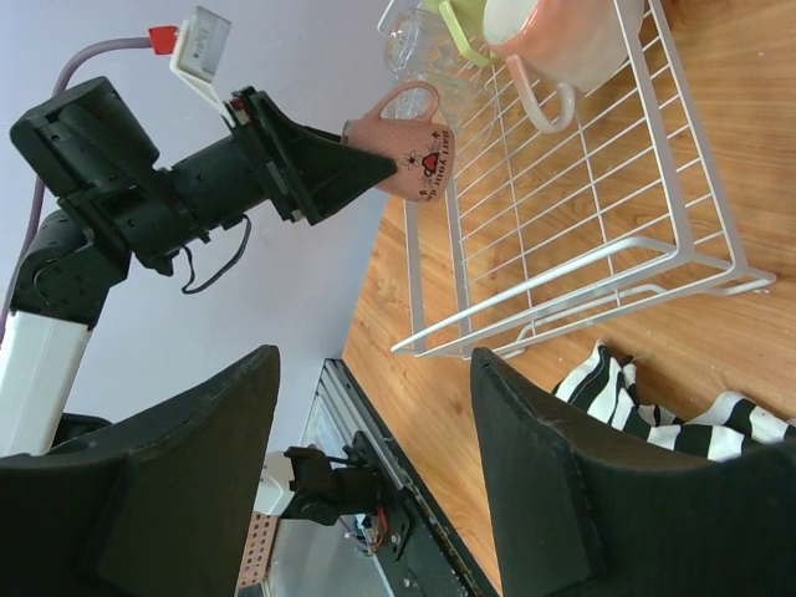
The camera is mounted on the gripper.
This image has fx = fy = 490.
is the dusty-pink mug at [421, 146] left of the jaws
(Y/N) N.
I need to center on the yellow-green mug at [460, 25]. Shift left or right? Right.
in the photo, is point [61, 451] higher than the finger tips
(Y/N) N.
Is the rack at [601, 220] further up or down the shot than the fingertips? Up.
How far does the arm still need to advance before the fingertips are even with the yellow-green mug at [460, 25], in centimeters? Around 42.5 centimeters.
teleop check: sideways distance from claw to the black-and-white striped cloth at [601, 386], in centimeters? Right 17.2 centimeters.
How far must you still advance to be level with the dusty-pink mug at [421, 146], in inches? Around 10.6 inches.
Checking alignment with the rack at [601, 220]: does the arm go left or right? Right.
